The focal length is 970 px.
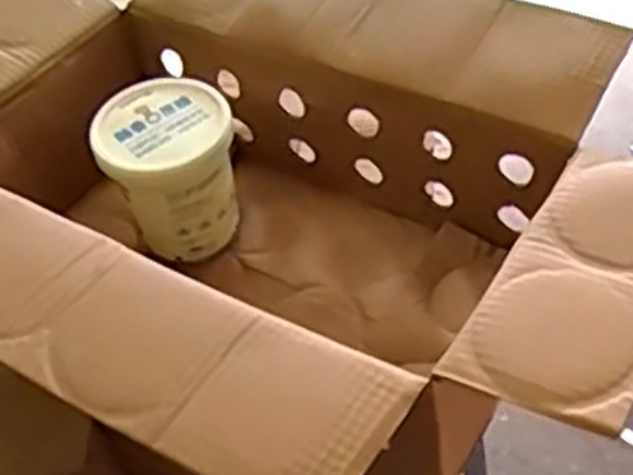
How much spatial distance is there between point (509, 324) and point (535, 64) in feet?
0.861

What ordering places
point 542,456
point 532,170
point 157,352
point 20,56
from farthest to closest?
point 542,456 > point 20,56 > point 532,170 > point 157,352

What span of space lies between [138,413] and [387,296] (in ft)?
0.952

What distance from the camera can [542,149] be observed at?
0.751 meters

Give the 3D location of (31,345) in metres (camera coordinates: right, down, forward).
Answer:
(-0.187, 0.071, 0.662)

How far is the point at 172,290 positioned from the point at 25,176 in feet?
1.111

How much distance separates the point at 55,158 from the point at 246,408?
45.0cm

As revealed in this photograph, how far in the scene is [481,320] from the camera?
2.033ft

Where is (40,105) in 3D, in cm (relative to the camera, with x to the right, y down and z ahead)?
(-25.1, -12.1, 90.9)

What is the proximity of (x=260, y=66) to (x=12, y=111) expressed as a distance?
224mm

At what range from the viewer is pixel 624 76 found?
2.132 metres

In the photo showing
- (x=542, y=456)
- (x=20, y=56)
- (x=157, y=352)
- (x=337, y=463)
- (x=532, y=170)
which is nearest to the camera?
(x=337, y=463)

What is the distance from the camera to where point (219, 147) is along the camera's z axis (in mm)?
820

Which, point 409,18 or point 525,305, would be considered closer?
point 525,305

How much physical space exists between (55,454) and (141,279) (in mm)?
194

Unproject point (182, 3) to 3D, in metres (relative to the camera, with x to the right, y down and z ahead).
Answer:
(-0.123, -0.217, 0.911)

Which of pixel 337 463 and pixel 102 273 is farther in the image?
pixel 102 273

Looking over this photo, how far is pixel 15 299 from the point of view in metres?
0.691

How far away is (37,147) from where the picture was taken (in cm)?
94.2

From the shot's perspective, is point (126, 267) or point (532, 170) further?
point (532, 170)

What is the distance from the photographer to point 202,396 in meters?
0.614

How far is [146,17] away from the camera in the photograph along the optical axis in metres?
0.931

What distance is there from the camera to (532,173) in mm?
777
